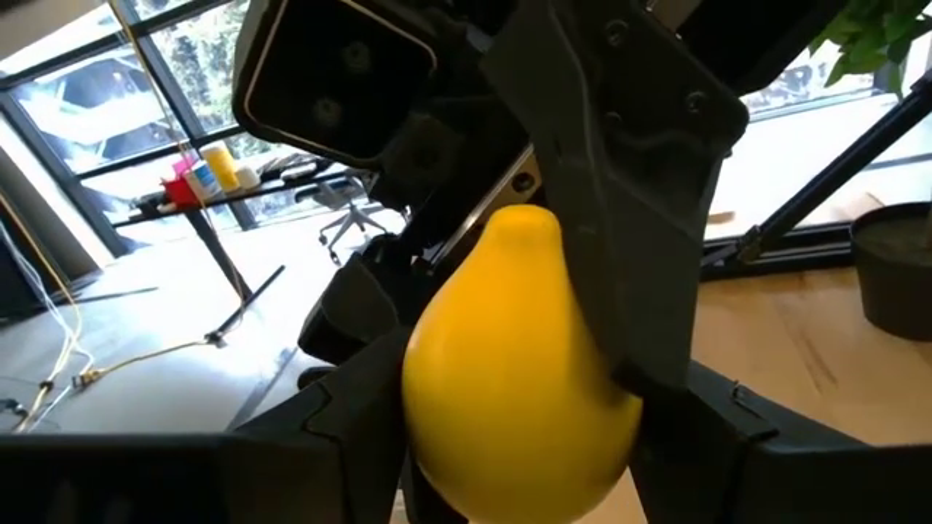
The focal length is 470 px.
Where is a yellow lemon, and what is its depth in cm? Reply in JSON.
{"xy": [522, 417], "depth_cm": 7.5}
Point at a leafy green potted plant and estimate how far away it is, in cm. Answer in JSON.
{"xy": [875, 29], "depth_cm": 35.8}
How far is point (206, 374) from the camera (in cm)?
231.9
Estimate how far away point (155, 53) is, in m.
3.238
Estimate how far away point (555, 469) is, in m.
0.076
